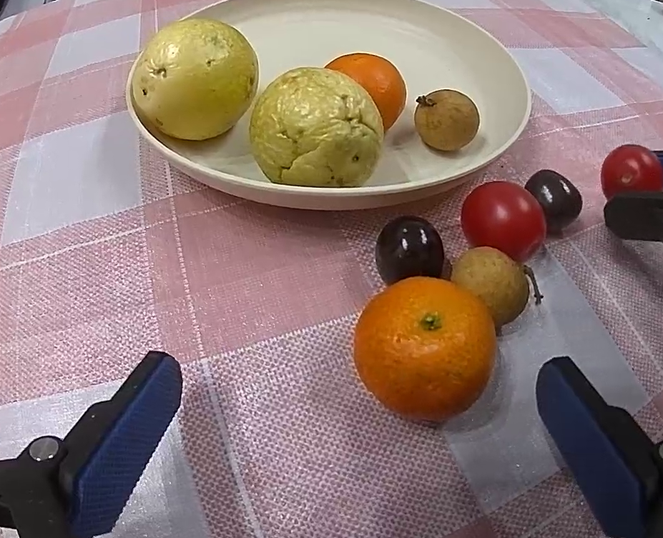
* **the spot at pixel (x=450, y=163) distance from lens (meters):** 0.212
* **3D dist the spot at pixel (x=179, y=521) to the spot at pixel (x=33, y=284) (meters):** 0.123
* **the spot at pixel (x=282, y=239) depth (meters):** 0.189
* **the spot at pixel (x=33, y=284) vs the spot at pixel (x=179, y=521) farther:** spot at pixel (x=33, y=284)
